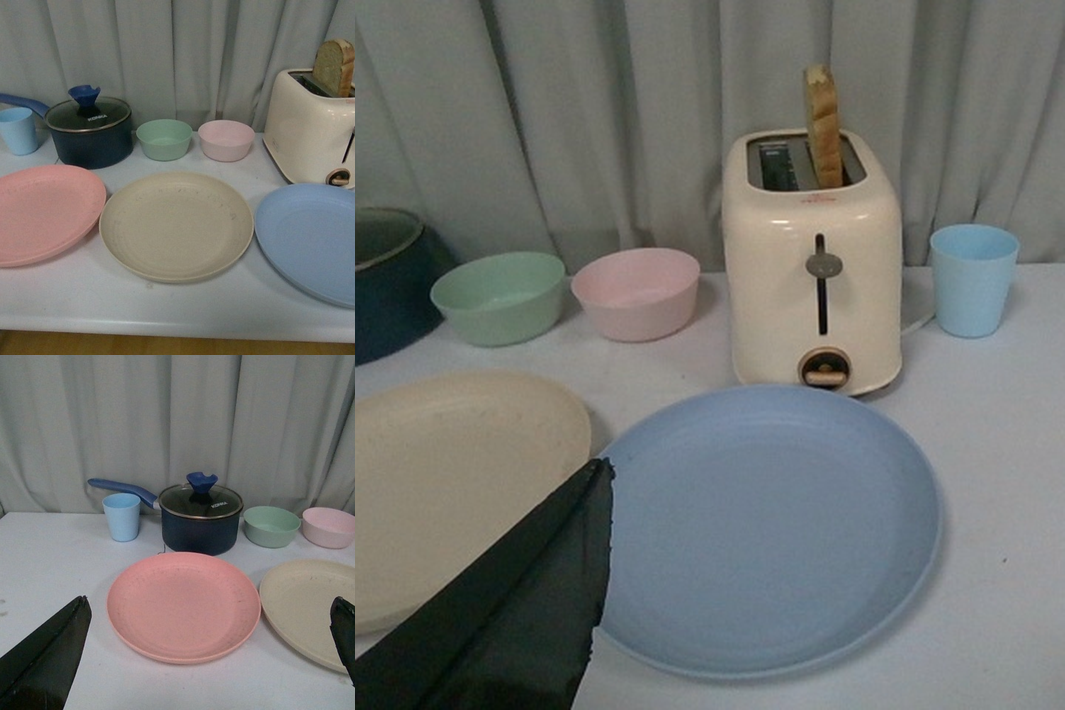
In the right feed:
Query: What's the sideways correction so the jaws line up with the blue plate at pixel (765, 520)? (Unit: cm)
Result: left 3.6 centimetres
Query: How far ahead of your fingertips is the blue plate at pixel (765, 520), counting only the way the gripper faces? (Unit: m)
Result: 0.227 metres
